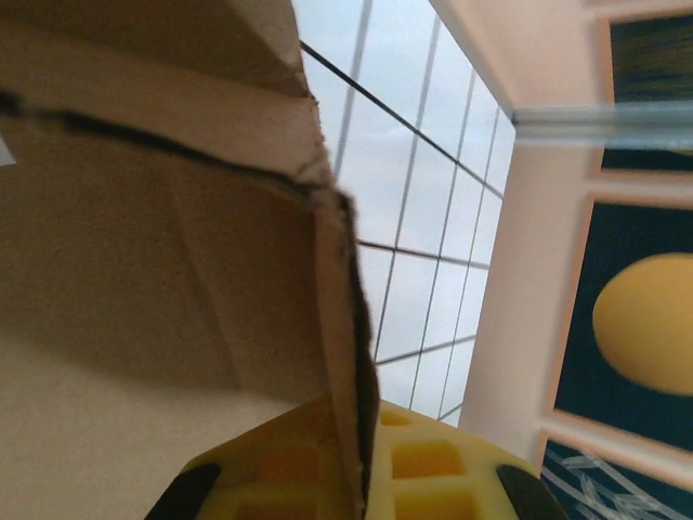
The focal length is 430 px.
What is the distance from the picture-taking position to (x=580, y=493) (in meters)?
0.59

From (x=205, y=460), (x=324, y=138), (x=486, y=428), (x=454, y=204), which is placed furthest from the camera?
(x=486, y=428)

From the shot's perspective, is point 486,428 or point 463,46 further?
point 486,428

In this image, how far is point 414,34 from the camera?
324 millimetres

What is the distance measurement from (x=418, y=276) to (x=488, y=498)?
0.36m

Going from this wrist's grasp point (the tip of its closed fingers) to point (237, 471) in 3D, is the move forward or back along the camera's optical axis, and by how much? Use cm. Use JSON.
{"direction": "back", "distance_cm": 3.1}

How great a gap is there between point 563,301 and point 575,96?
28.0 centimetres

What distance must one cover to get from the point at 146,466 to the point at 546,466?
606mm

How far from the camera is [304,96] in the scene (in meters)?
0.24

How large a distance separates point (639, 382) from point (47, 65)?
0.69m

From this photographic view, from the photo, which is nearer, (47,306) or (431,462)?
(431,462)

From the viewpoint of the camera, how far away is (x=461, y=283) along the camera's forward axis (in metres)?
0.52

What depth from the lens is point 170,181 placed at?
17.0 cm

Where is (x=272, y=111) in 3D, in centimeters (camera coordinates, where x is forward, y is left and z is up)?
(22.4, 3.8, 7.9)

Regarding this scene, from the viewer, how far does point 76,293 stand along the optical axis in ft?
0.49

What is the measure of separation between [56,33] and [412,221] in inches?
11.29

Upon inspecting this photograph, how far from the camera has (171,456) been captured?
19.2 cm

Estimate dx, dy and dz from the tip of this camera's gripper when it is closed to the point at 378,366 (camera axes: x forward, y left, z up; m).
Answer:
(0.281, -0.028, -0.057)

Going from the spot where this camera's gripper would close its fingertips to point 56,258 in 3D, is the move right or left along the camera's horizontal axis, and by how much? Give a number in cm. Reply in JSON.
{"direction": "left", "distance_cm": 10.0}

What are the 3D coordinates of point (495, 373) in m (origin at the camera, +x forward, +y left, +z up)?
(0.654, -0.231, -0.169)

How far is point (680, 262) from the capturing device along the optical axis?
0.55 meters

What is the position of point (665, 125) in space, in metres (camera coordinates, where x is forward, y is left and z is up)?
(0.544, -0.412, 0.176)

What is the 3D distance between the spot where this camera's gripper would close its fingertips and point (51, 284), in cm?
11.7

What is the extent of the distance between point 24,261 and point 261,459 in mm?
120

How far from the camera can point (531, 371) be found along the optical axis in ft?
2.07

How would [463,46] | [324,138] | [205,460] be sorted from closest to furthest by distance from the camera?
[205,460] < [324,138] < [463,46]

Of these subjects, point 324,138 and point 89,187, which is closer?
point 89,187
